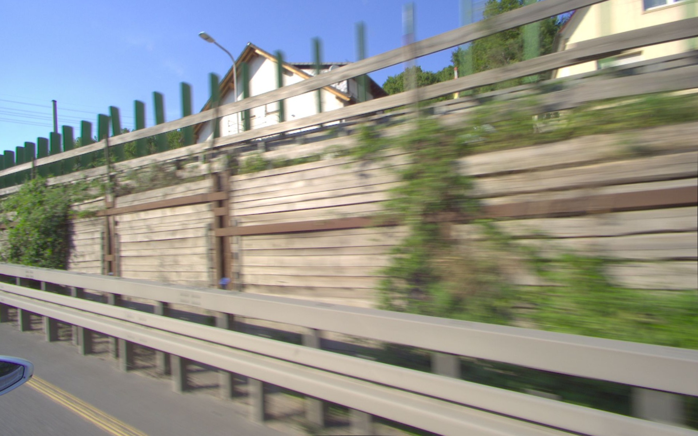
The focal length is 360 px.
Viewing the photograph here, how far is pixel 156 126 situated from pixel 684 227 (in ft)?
22.2

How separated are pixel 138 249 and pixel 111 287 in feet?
6.18

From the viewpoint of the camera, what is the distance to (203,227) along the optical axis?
16.2 ft

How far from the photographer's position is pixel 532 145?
9.49ft

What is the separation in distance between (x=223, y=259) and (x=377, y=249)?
2302 mm

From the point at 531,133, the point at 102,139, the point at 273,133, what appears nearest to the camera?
the point at 531,133

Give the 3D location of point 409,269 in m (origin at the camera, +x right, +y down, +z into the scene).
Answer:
(0.53, 0.38, 3.18)

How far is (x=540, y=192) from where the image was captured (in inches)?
110

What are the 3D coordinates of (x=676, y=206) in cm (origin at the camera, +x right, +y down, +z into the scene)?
(215, -12, 234)

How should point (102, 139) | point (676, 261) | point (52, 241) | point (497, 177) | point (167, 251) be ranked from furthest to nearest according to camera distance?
point (102, 139) → point (52, 241) → point (167, 251) → point (497, 177) → point (676, 261)

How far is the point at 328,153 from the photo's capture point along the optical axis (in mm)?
3936

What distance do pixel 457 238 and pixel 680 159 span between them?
1540 millimetres

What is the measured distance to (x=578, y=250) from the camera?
265 centimetres

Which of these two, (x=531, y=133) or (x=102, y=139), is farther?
(x=102, y=139)

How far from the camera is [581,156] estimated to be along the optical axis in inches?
106

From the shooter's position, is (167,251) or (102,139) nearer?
(167,251)

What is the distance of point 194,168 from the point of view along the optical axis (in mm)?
5274

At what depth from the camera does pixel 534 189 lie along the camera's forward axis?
2.80 m

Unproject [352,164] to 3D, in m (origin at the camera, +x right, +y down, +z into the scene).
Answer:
(0.03, -0.60, 3.70)

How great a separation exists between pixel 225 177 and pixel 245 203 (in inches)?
23.2

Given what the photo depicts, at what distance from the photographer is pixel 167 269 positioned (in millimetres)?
5382

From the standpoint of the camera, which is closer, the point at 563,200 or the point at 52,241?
the point at 563,200

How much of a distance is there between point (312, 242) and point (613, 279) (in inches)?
106
